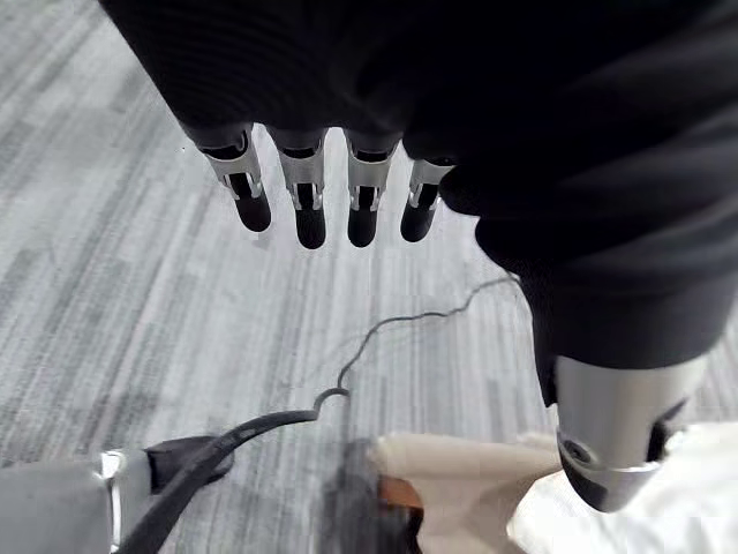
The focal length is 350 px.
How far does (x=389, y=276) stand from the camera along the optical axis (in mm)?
746

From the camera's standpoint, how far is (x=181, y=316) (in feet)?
1.81

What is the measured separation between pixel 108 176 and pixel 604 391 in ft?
2.52

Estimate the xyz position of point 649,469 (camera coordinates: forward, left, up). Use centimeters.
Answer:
(7.0, -5.5, -3.7)

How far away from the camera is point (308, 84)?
6.9cm

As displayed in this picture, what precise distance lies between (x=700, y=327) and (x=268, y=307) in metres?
0.61

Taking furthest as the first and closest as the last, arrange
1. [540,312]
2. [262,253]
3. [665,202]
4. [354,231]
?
[262,253], [354,231], [540,312], [665,202]

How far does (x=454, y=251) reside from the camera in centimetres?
86.3

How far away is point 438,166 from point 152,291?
0.57 m

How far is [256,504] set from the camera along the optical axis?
48.7 cm

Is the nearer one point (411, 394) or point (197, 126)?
point (197, 126)

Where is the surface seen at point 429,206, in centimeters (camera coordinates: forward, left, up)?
(15.3, -2.3, 3.6)

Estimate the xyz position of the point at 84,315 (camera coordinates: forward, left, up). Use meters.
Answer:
(0.505, 0.424, -0.040)

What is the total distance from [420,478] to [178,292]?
473mm

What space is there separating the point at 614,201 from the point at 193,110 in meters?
0.09

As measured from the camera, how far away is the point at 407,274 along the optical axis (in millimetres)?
769

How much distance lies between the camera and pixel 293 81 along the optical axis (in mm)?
68

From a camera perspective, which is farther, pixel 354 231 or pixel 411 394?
pixel 411 394

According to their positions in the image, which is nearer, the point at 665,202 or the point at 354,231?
the point at 665,202

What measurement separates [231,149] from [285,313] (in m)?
0.53

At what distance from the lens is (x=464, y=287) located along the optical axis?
823 millimetres

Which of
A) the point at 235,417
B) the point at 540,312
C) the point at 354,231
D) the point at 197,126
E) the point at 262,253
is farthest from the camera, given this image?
the point at 262,253

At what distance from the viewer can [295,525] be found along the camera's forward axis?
1.611ft
